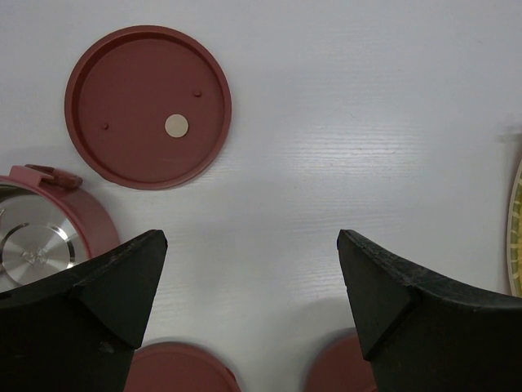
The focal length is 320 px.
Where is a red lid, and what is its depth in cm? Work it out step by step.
Location: (149, 101)
Edges: (65, 107), (231, 107)
Size in pixels = 231 - 65 = 166 px
Physical size ≈ 14.3 cm
Distance from the camera = focal length × physical size / size in pixels = 320 × 14.3 / 166 = 27.6 cm
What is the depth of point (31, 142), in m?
0.283
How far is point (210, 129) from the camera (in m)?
0.291
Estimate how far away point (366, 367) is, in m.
0.258
